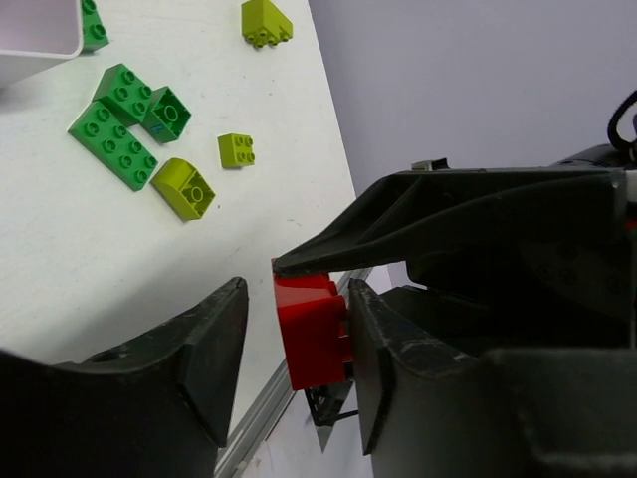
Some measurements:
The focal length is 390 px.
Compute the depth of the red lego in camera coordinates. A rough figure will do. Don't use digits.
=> one hundred thirty-two millimetres
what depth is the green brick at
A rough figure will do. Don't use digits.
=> two hundred sixty-seven millimetres
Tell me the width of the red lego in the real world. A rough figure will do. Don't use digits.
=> twenty-three millimetres
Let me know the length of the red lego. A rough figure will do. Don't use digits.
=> forty-two millimetres
